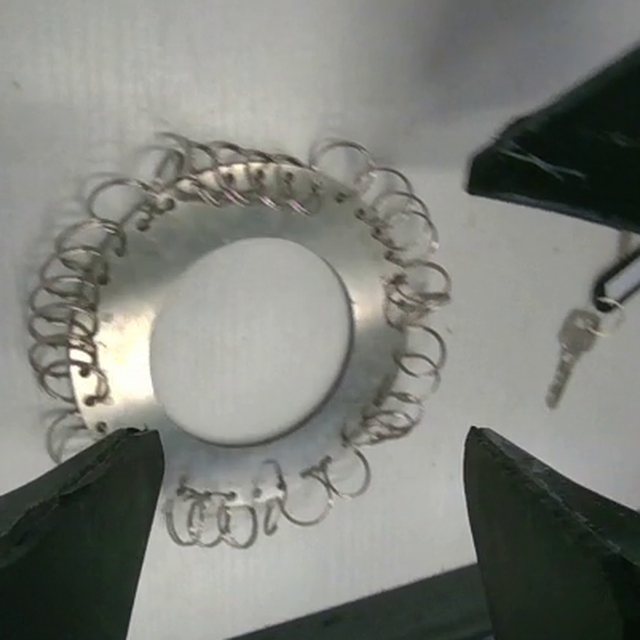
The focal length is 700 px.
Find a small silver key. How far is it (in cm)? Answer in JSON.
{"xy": [584, 321], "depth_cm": 32.0}
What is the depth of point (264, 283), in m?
0.24
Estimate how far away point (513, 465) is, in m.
0.12
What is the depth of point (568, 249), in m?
0.30
